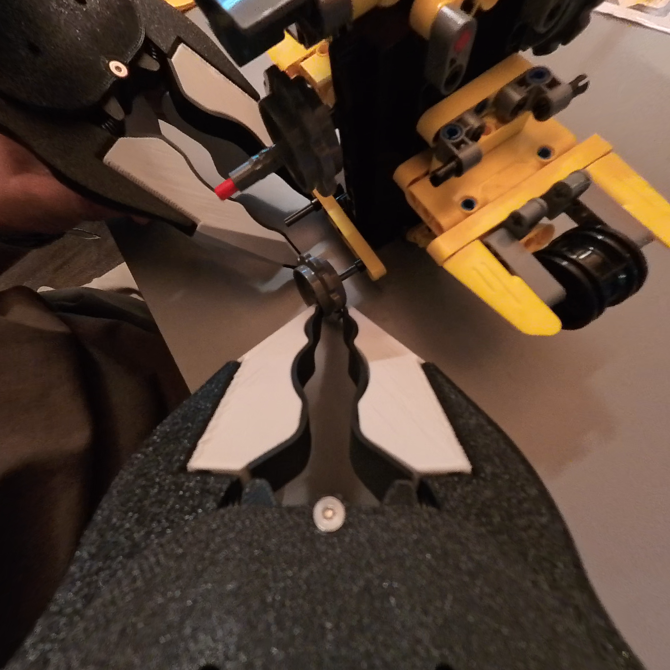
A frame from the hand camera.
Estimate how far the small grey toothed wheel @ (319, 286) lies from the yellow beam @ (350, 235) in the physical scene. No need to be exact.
4 cm

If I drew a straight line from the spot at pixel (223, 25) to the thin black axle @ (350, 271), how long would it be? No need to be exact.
11 cm

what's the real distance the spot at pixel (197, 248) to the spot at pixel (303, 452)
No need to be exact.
18 cm

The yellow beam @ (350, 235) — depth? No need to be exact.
16 cm

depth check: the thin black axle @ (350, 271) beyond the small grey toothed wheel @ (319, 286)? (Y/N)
Y

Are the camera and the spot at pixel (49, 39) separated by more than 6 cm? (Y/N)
Y

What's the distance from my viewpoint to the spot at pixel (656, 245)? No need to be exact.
15 cm

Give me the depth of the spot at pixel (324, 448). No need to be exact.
16 cm

